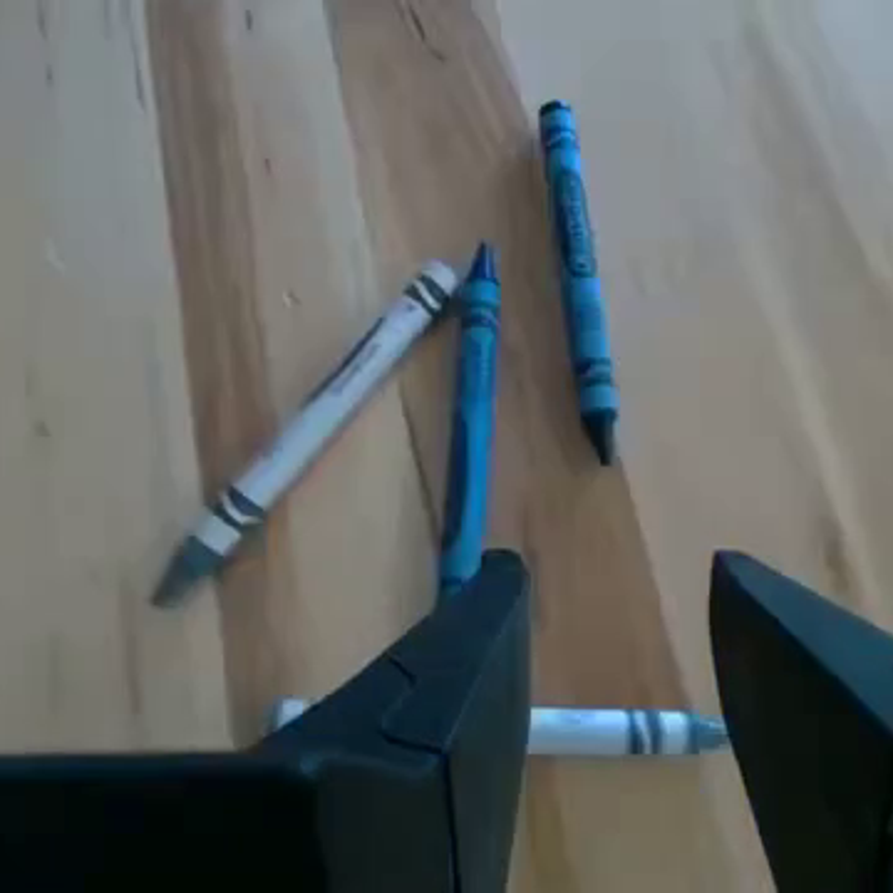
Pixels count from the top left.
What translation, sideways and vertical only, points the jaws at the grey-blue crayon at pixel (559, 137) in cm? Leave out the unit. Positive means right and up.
(-1.0, 5.7)
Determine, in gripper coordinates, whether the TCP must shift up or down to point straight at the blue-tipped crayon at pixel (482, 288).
up
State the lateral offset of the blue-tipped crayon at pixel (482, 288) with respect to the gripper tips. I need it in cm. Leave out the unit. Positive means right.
-2.7
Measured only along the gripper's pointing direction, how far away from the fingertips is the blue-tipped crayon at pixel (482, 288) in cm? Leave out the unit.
8.5
